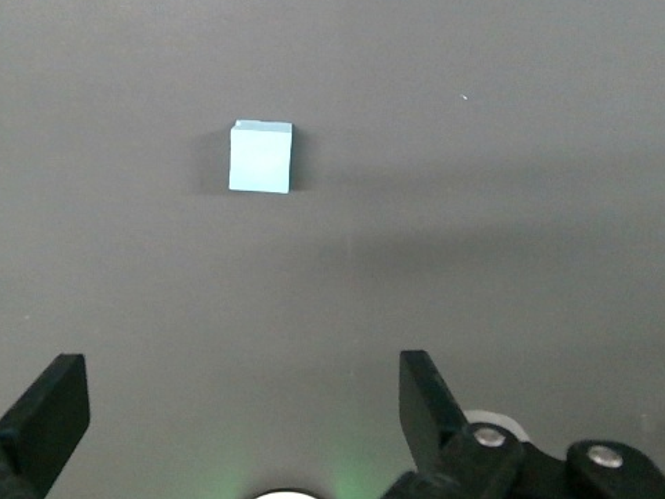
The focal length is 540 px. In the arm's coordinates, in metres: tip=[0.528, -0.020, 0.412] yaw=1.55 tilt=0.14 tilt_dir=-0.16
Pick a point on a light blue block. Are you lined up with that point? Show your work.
Light blue block: at (261, 143)
Where the gripper would land: (275, 162)
Offset right in the picture ≈ -0.013 m
Offset up in the picture ≈ 0.020 m
Picture right, in the arm's axes = (cos(yaw), sin(yaw)) = (cos(1.55), sin(1.55)) = (0.021, 1.000)
Picture up, in the arm's axes = (-sin(yaw), cos(yaw)) = (-1.000, 0.021)
Move = offset right × picture right + offset up × picture up = -0.013 × (0.021, 1.000) + 0.020 × (-1.000, 0.021) = (-0.020, -0.013) m
New position = tip + move = (0.528, -0.020) + (-0.020, -0.013) = (0.508, -0.033) m
Distance to move = √((-0.020)² + (-0.013)²) = 0.024 m
Lined up (within 0.02 m)? 0.024 ≥ 0.02, so no
